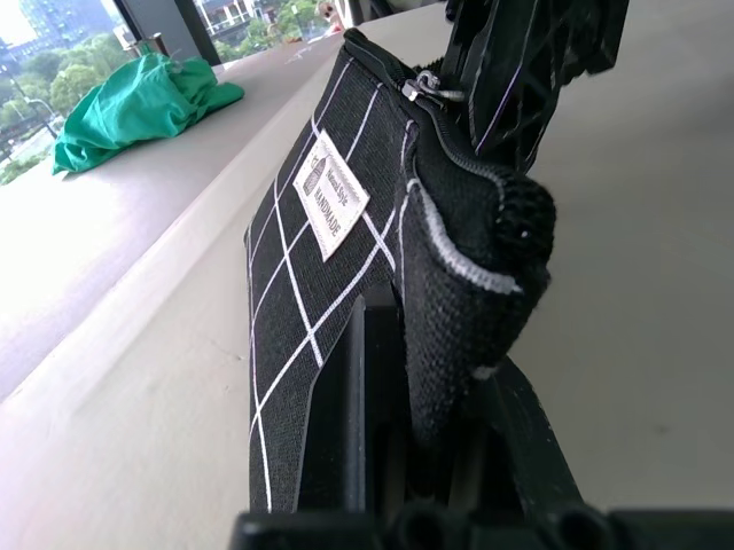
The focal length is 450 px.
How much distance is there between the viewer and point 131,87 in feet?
1.662

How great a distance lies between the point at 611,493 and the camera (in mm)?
112

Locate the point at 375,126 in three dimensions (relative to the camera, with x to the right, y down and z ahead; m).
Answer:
(0.003, -0.046, 0.139)

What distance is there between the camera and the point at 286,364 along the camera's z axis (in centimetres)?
14.2

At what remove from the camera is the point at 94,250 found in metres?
0.343

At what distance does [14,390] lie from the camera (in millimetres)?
235

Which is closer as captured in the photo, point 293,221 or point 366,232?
point 366,232

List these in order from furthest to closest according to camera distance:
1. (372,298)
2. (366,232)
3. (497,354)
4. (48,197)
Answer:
(48,197) > (366,232) > (372,298) > (497,354)

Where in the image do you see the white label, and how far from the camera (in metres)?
(329, 195), 0.156 metres

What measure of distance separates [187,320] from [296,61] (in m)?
0.520

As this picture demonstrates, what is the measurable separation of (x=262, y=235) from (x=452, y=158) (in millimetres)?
146

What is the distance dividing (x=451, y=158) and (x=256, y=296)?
13.0 cm

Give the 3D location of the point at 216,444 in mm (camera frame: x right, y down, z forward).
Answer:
(-57, 64, 168)

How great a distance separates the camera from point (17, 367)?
0.825 feet

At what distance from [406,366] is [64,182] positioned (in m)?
0.593

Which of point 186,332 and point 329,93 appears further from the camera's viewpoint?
point 186,332

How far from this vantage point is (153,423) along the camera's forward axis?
0.610 ft

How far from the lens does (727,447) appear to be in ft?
0.367
